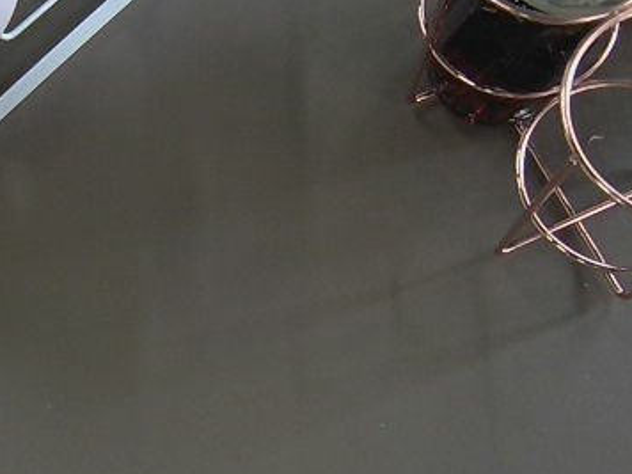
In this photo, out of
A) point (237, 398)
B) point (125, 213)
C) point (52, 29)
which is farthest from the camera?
point (52, 29)

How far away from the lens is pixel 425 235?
41.2 centimetres

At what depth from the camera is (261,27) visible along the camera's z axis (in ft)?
1.46

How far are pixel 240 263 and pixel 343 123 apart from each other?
9.0 centimetres

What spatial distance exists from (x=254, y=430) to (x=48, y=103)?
200 millimetres

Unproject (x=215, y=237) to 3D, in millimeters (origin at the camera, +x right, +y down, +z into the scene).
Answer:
(-49, 0, 406)

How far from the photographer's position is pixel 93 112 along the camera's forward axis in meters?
0.42

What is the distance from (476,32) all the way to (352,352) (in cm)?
15.1

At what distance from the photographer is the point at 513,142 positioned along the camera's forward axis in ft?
1.41

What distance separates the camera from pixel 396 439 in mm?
380

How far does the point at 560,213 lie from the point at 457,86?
0.08 m

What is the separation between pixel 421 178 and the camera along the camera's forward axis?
421mm

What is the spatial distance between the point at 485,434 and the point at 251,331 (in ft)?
0.39

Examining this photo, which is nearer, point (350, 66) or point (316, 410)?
point (316, 410)

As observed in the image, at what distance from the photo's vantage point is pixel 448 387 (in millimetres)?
389

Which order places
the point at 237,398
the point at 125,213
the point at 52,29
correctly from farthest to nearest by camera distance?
the point at 52,29 → the point at 125,213 → the point at 237,398

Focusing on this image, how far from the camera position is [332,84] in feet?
1.43

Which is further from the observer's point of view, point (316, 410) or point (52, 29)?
point (52, 29)

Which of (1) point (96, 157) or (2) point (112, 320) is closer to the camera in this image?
(2) point (112, 320)

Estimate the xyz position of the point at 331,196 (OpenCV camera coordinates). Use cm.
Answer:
(0.7, -2.0, 41.6)

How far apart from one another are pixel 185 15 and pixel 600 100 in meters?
0.22

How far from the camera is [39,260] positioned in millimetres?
399

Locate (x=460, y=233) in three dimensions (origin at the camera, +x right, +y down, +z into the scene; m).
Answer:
(0.070, -0.001, 0.413)
